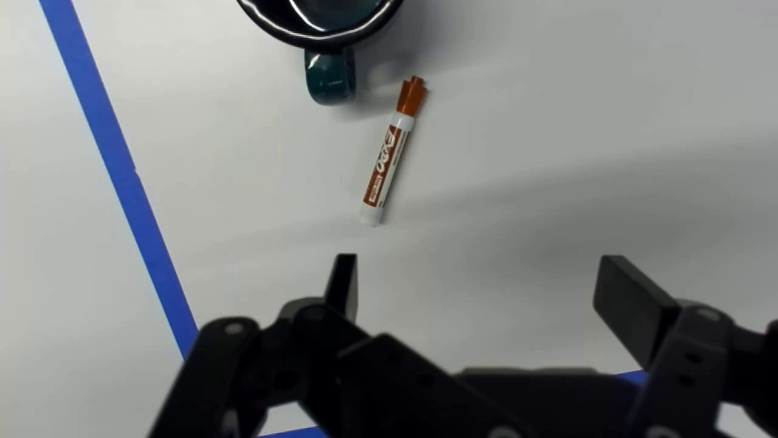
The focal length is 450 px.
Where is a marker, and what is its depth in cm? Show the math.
Location: (411, 95)
Endpoints: (366, 224), (418, 77)
Apparent size = sqrt((418 - 366)^2 + (224 - 77)^2) = 156 px
Physical size ≈ 12.5 cm
Depth = focal length * physical size / apparent size = 450 * 12.5 / 156 = 36.1 cm
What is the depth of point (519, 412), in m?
0.09
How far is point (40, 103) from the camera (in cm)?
35.5
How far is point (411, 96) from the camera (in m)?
0.34
